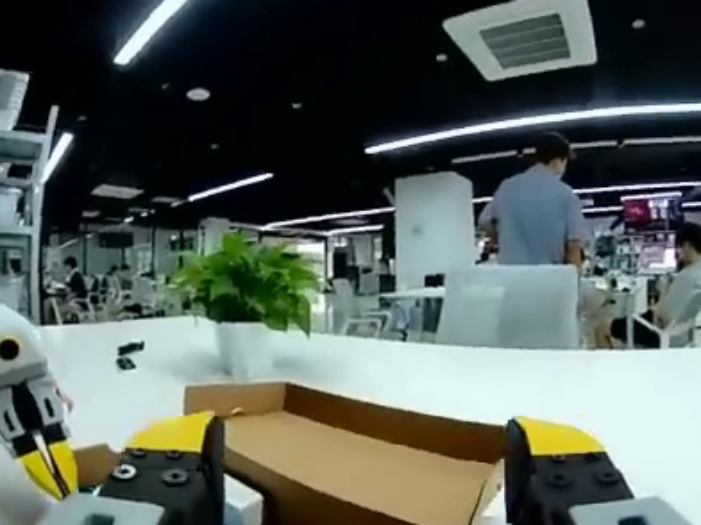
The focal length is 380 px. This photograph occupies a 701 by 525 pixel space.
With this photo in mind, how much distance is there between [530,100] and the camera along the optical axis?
3080 mm

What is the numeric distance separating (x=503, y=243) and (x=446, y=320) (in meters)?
0.880

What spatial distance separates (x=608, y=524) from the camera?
4.5cm

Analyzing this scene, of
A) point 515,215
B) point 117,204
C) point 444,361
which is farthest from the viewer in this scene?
point 117,204

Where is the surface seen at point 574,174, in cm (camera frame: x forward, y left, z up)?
(465.6, -324.6, 126.1)

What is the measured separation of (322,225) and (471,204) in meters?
2.296

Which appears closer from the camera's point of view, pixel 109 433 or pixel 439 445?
pixel 439 445

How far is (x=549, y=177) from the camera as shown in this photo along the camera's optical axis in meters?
1.772

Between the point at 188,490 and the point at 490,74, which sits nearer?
the point at 188,490

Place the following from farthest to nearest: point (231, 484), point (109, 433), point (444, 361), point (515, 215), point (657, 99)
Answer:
point (657, 99)
point (515, 215)
point (444, 361)
point (109, 433)
point (231, 484)

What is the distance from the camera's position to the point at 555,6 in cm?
161.2

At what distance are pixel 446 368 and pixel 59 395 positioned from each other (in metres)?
0.808

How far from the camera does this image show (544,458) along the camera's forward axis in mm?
74

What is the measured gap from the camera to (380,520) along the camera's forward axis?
0.204m

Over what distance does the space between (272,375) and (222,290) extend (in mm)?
242

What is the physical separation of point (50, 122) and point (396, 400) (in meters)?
2.465

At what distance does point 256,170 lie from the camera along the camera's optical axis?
5.024m

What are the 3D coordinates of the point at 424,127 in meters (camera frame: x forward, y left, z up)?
(3.878, -0.811, 1.471)

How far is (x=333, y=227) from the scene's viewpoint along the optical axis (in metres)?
5.384

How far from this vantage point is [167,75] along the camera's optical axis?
2743mm

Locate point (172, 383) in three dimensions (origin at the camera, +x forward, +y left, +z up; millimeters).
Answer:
(754, 401, -275)

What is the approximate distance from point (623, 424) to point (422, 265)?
5254 mm

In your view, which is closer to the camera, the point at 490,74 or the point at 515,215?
the point at 515,215
